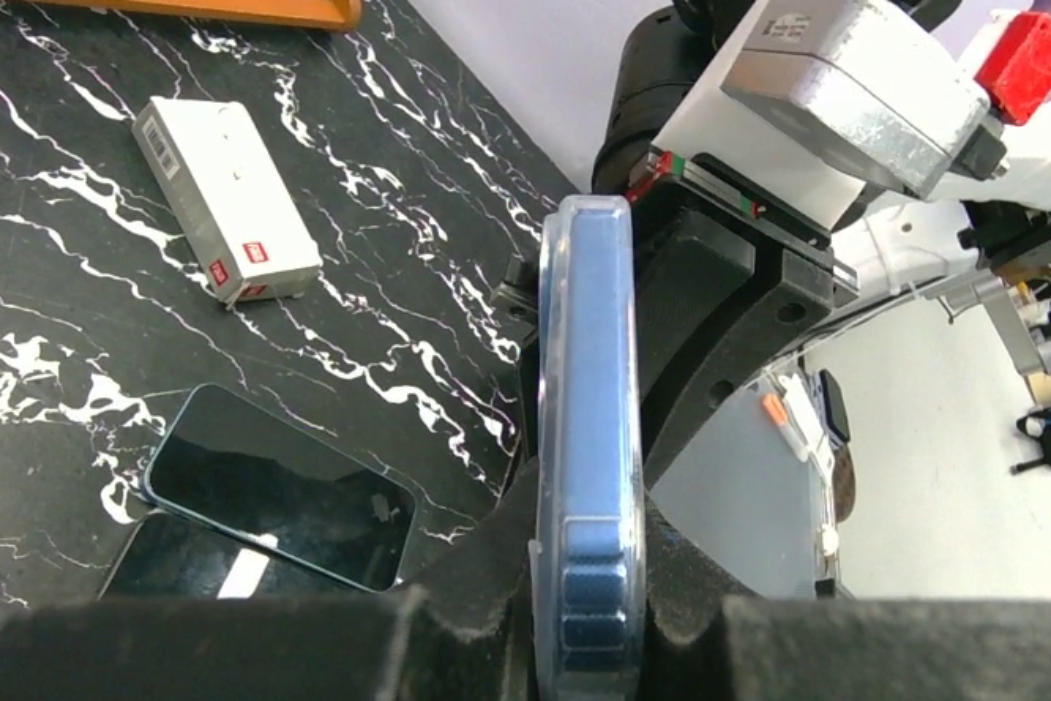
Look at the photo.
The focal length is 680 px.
Operator: Which of the two, the small white box or the dark phone at (245, 474), is bigger when measured along its longest axis?
Robot: The dark phone
Operator: Looking at the picture, what's the actual width of the dark phone at (245, 474)?
Robot: 0.068 metres
Operator: How wide is the small white box, for grasping purposes?
Robot: 0.061 metres
